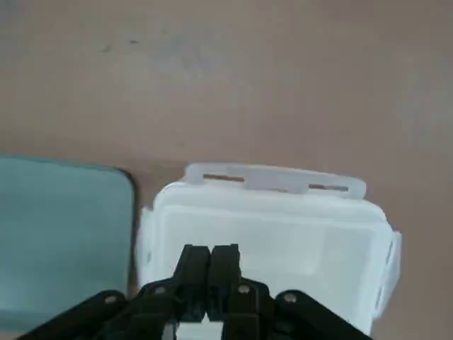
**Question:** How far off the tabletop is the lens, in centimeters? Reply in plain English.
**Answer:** The camera is at 35.7 centimetres.

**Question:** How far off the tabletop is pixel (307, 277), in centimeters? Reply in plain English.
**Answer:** Its height is 1.6 centimetres.

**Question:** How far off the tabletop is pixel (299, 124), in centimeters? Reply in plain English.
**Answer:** Its height is 0.0 centimetres.

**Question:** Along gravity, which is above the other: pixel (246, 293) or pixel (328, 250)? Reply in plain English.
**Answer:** It's pixel (246, 293).

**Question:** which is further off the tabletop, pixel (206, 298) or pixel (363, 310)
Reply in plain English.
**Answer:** It's pixel (206, 298).

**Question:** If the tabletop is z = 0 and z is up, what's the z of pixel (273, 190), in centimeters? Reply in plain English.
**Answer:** Its height is 11.1 centimetres.

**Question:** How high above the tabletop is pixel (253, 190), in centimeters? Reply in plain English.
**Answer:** It's 11.1 centimetres up.

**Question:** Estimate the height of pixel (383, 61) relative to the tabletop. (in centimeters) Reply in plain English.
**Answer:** It's 0.0 centimetres up.

